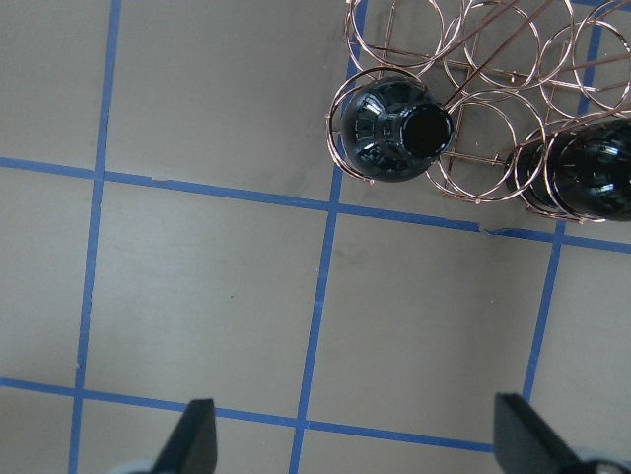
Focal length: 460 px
Query: How far away does pixel [596, 290] sit from the point where this was shot?
Result: Depth: 48.4 cm.
Query: Determine whether pixel [381, 43] is located at a distance greater than 110 cm from the camera.
Result: no
Query: Tell me how far into the scene pixel [427, 221] sits, measured from the camera.
Result: 47.7 cm.
Query: Is it the case that pixel [577, 161] is closer to the camera than pixel [472, 143]?
Result: yes
Query: Judge whether pixel [355, 256] lies more than 30 cm away from the camera.
Result: yes
Query: depth from camera for pixel [121, 286]
Result: Estimated at 48.7 cm.
